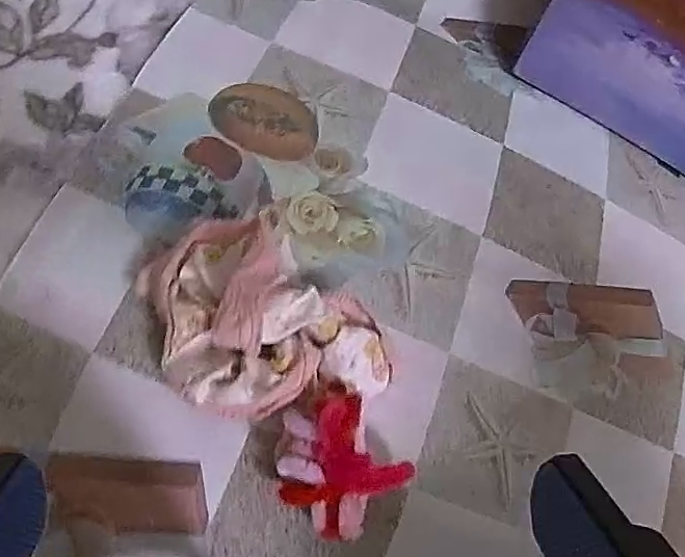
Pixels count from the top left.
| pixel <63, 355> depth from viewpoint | 22.6 cm. |
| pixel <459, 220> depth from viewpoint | 30.1 cm. |
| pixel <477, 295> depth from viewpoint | 28.6 cm. |
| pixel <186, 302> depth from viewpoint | 22.9 cm. |
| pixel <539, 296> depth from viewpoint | 29.6 cm. |
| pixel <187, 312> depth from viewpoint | 22.6 cm. |
